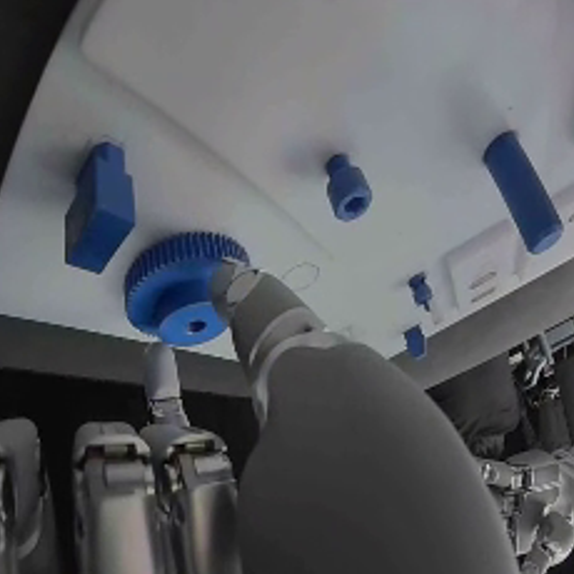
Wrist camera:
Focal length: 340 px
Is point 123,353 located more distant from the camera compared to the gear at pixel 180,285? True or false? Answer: True
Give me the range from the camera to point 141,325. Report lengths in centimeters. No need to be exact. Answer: Approximately 14 centimeters.
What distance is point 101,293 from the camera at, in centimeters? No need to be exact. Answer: Somewhere near 14 centimeters.
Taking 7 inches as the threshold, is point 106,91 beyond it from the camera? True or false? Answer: False
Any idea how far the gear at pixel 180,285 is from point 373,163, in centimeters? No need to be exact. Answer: About 8 centimeters, straight-line.
